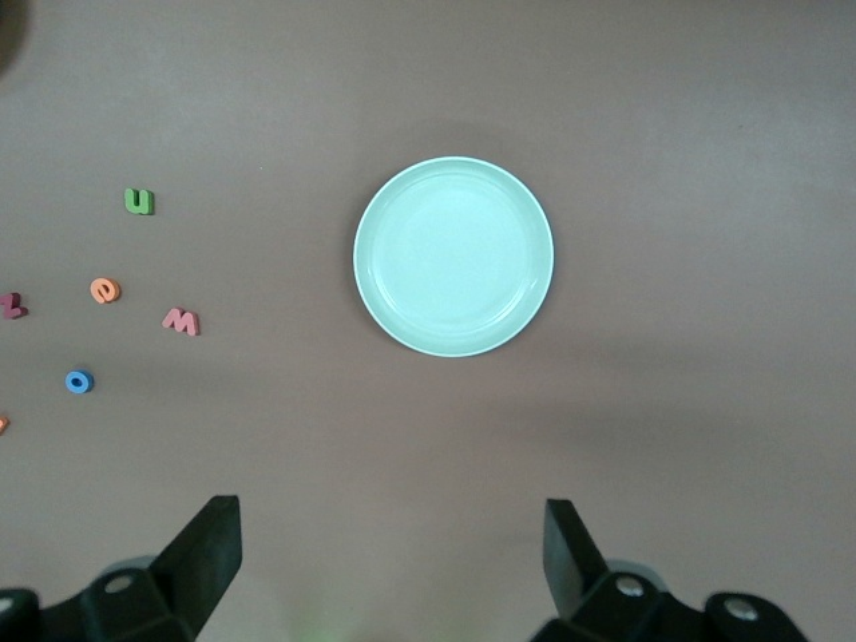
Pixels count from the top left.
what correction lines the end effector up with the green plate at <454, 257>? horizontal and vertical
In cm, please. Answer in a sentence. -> Aligning the claw with the green plate at <454, 257> in the gripper's frame takes 3.8 cm right and 8.4 cm up.
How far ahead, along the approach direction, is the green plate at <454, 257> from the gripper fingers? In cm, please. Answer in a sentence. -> The along-axis distance from the fingertips to the green plate at <454, 257> works out to 38.2 cm.
